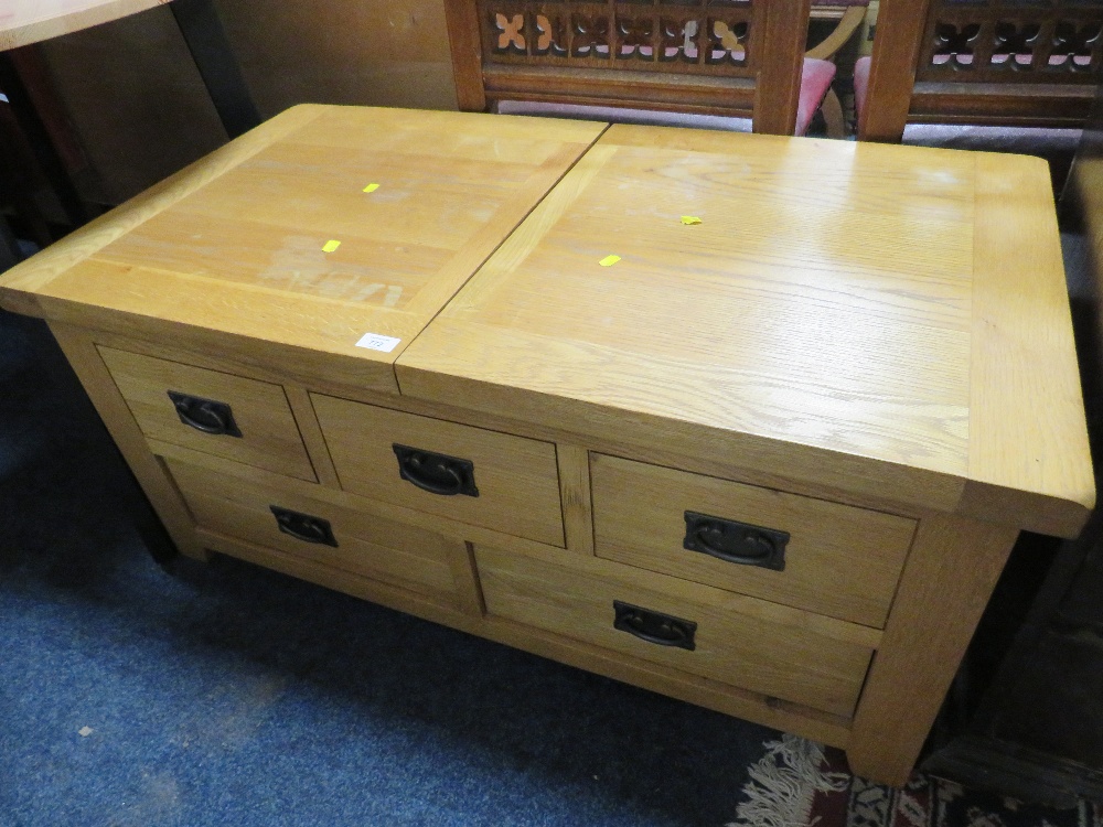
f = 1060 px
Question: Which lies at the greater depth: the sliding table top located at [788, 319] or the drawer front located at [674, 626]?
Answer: The drawer front

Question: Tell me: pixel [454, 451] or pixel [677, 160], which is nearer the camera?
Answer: Pixel [454, 451]

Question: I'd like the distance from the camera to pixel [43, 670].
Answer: Approx. 50.4 in

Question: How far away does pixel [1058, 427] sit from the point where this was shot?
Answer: Approx. 31.6 in

